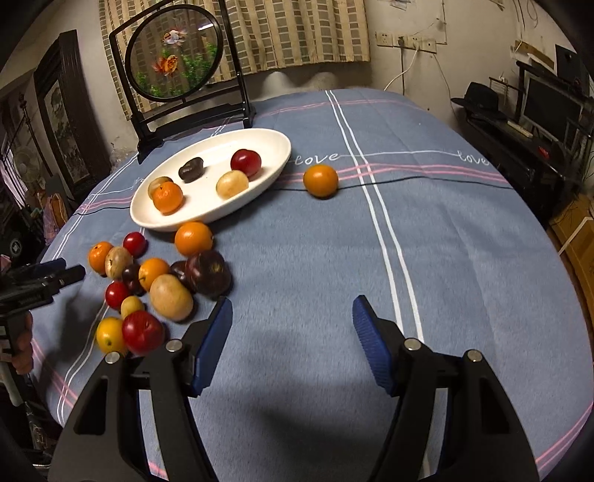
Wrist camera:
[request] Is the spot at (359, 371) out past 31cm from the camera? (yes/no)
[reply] No
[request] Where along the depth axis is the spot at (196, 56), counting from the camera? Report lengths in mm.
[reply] Approximately 399mm
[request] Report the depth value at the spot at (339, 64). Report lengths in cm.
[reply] Approximately 86.8cm
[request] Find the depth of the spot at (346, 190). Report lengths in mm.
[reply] Approximately 252mm
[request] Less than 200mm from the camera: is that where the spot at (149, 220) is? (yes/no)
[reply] No
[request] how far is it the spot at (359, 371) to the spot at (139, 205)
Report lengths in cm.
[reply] Approximately 34.9cm
